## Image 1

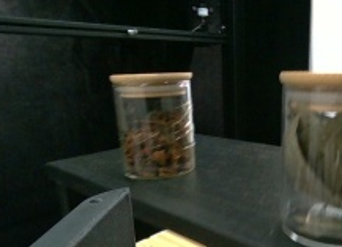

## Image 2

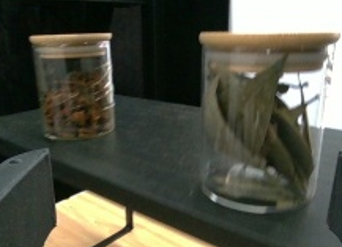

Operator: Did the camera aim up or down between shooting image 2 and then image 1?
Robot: up
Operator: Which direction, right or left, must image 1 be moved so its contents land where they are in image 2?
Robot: left
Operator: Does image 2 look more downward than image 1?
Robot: yes
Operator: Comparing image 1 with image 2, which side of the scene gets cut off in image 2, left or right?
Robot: left
